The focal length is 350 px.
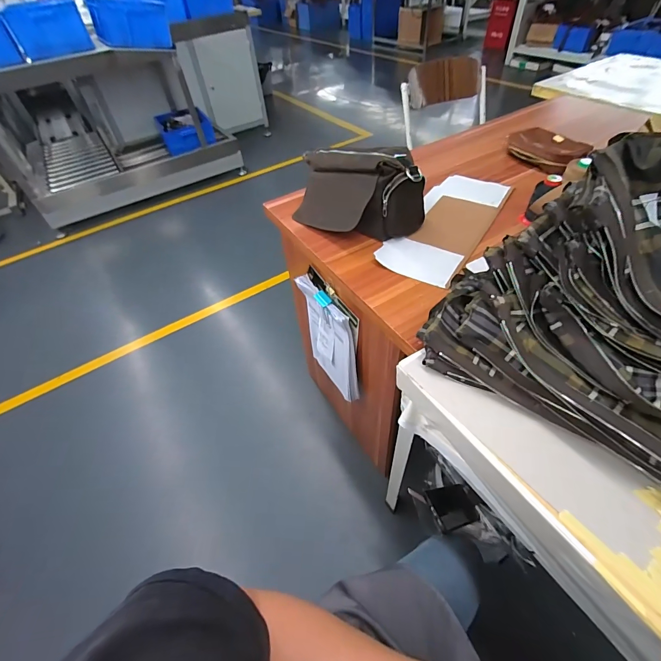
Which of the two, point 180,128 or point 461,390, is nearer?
point 461,390

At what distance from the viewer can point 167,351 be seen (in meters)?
1.86

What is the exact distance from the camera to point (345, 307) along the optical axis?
759 mm

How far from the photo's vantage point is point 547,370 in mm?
430

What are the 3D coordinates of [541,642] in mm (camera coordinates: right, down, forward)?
(387, 571, 634)

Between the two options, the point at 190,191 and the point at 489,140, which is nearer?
the point at 489,140

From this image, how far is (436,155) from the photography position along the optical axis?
1066 mm

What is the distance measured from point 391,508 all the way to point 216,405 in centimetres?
130.3

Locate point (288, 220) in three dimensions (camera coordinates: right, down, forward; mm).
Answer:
(-100, -260, 817)

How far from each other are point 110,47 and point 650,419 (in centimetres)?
259.8

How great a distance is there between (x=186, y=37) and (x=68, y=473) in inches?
99.59

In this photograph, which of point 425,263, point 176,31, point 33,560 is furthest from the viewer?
point 176,31

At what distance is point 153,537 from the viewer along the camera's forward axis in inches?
70.14

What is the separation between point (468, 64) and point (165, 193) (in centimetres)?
199.6

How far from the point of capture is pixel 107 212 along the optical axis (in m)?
2.27

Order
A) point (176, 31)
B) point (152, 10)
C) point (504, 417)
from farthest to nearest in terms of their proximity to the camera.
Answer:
1. point (176, 31)
2. point (152, 10)
3. point (504, 417)

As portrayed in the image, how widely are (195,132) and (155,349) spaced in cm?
141.3

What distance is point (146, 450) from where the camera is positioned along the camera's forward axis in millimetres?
1847

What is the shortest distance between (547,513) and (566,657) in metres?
0.45

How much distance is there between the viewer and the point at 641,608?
1.067 ft

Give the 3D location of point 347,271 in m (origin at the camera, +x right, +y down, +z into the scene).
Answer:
(0.034, -0.117, 0.685)

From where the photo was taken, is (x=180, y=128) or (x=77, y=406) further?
(x=180, y=128)

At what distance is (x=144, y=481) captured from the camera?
6.035ft
